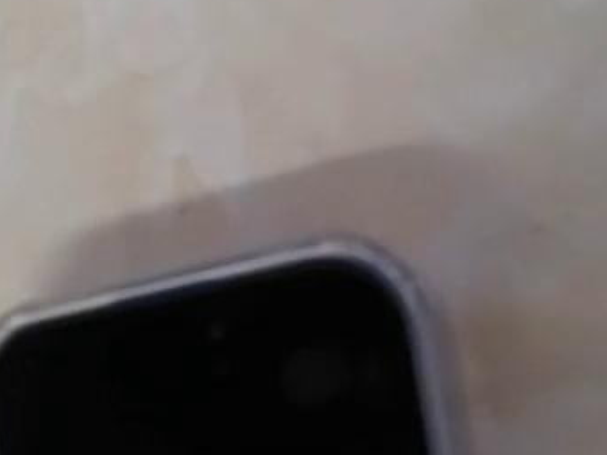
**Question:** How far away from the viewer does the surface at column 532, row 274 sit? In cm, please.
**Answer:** 12.2

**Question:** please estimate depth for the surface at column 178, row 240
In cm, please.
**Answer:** 14.3

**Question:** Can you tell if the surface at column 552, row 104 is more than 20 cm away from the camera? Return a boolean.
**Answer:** False

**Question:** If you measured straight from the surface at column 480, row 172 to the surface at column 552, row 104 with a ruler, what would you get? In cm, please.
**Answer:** 1.4

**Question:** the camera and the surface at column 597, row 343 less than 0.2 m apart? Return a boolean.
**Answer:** True

